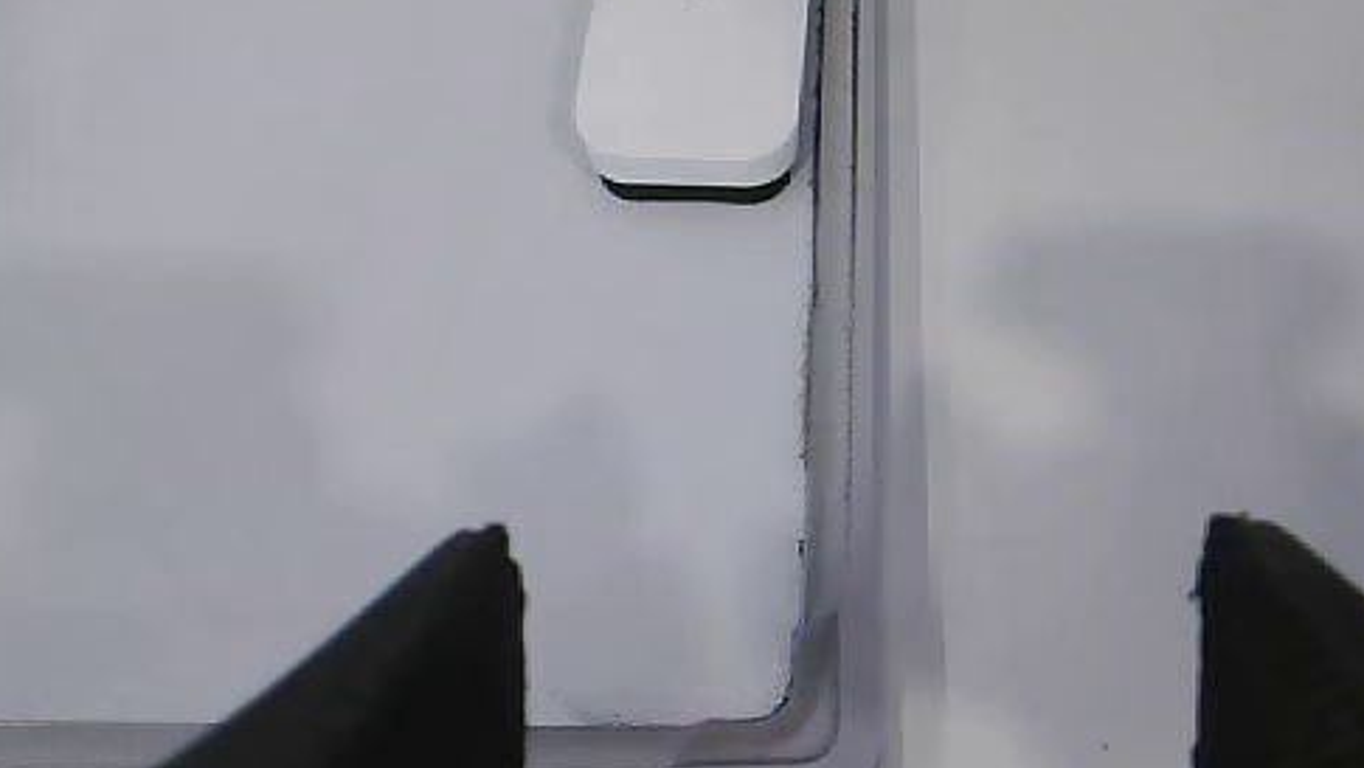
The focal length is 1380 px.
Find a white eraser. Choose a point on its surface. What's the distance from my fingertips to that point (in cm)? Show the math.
Where the fingertips would meet: at (854, 609), depth ~ 12.1 cm
White eraser: at (687, 97), depth ~ 37.2 cm
Ahead = object depth - fingertip depth = 37.2 - 12.1 = 25.1 cm
Right of the fingertips ~ -4.7 cm
Down from the fingertips ~ -8.5 cm
Straight-line distance = sqrt(ahead**2 + right**2 + down**2) = sqrt(25.1**2 + (-4.7)**2 + (-8.5)**2) = 26.9 cm
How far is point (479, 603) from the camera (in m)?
0.107
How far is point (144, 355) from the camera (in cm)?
35.5
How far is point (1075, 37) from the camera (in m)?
0.434
